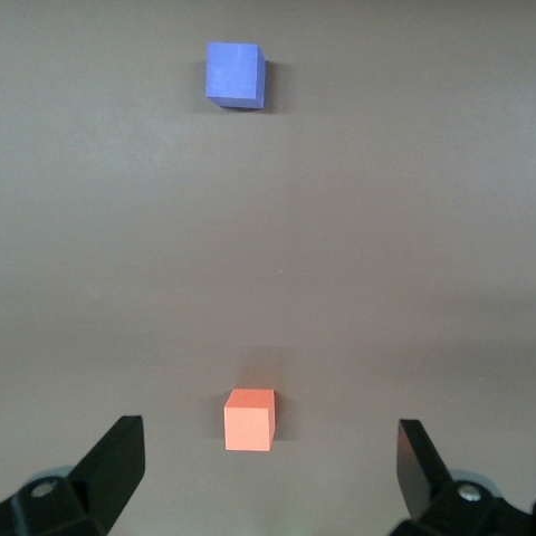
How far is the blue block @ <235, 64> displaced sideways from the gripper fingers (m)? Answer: Left: 0.064 m.
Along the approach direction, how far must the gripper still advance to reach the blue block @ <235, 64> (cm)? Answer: About 36.2 cm.
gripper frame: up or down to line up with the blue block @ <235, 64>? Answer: Up.
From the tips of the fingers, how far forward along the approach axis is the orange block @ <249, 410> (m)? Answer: About 0.399 m.
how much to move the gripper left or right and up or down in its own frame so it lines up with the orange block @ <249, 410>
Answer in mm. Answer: Left: 58 mm / down: 177 mm.
